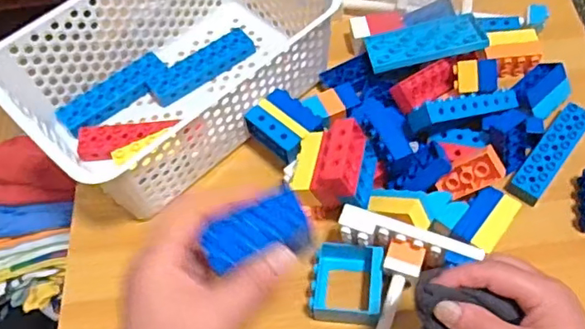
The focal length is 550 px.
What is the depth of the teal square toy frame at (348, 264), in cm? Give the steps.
Endpoints: (345, 243), (345, 323)
Actual span ≈ 7.2 cm
Span in the image = 323 - 243 = 80 px
Depth = focal length * actual span / span in the image = 550 * 7.2 / 80 = 49.5 cm
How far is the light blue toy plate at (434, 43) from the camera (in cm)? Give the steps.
Endpoints: (367, 56), (482, 29)
Actual span ≈ 13.0 cm
Span in the image = sqrt((482 - 367)^2 + (56 - 29)^2) = 118 px
Depth = focal length * actual span / span in the image = 550 * 13.0 / 118 = 60.6 cm
